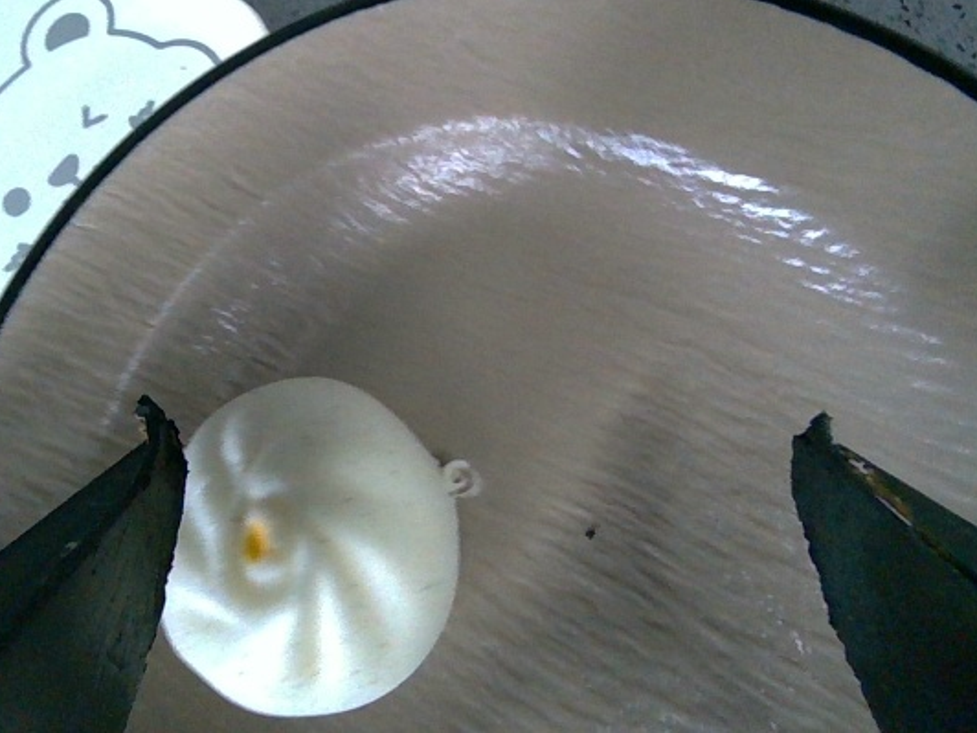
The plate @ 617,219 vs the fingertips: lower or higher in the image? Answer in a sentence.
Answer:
In the image, the plate @ 617,219 appears higher than the fingertips.
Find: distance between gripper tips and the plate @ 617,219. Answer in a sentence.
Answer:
From the fingertips, the distance to the plate @ 617,219 comes to 67 mm.
